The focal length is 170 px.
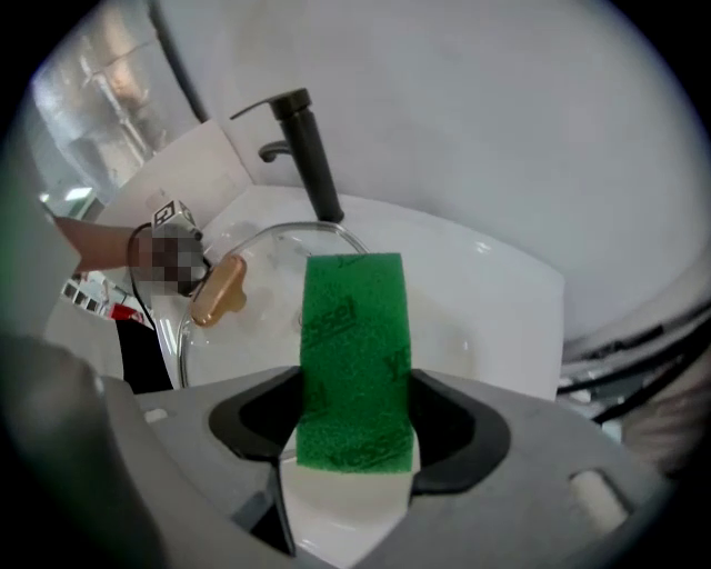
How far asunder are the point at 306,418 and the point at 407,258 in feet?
0.604

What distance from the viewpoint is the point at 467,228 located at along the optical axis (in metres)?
0.196

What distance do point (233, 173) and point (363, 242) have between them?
491 millimetres

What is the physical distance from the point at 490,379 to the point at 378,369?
12.6 centimetres

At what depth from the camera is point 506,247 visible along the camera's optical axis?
0.172 m

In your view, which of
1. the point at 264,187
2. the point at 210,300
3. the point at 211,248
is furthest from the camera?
the point at 264,187

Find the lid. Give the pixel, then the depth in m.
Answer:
(291,229), 0.259 m

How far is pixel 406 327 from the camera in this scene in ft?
0.308

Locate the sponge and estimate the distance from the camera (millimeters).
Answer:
(352, 356), 91 millimeters

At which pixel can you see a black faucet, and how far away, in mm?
(308,156), 162 mm

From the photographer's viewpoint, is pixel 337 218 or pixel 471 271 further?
pixel 337 218

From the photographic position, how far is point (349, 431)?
0.075 meters

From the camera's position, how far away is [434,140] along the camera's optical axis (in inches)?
5.95

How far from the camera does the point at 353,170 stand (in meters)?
0.239

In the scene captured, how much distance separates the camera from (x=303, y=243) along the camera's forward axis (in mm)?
252

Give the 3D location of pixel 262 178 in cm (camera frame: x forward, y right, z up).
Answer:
(40.0, -27.0, 30.7)

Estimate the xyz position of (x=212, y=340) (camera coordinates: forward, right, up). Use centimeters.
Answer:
(19.7, -21.3, -8.3)

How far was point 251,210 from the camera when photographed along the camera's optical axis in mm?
333

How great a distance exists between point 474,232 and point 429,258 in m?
0.079

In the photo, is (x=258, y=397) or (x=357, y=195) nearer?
(x=258, y=397)
